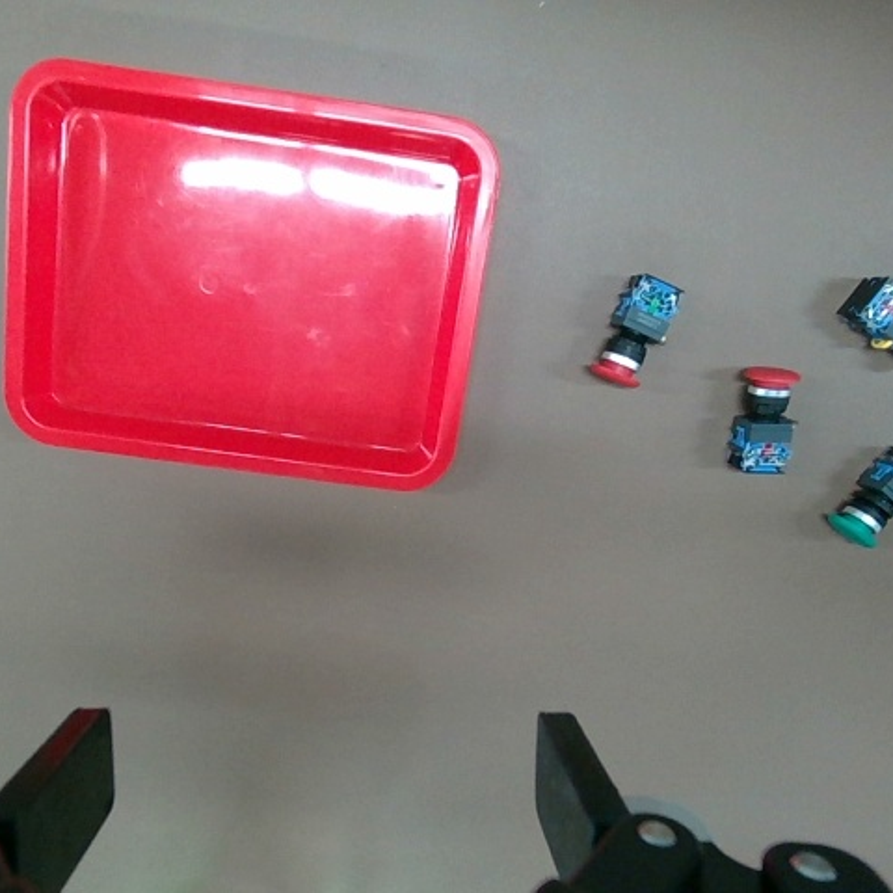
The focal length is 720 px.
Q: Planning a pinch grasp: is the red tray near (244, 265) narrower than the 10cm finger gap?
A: No.
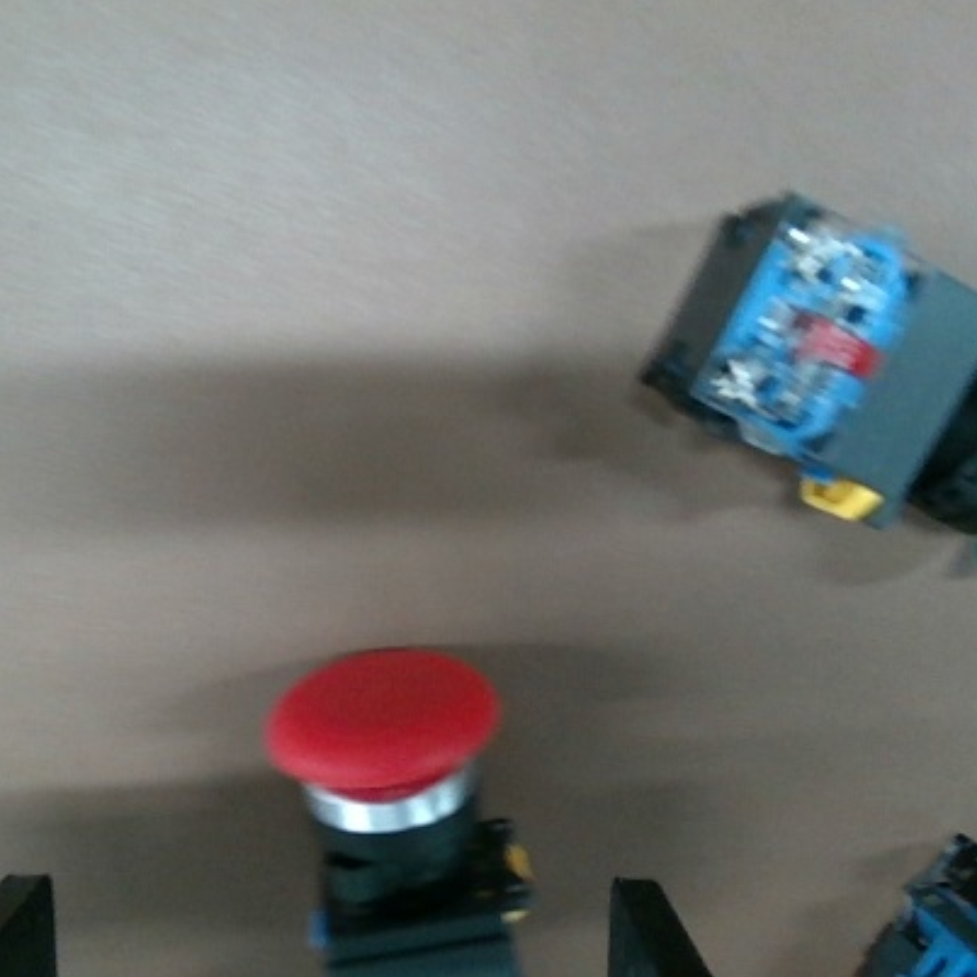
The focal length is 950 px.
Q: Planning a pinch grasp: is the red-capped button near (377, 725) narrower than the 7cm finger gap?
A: Yes.
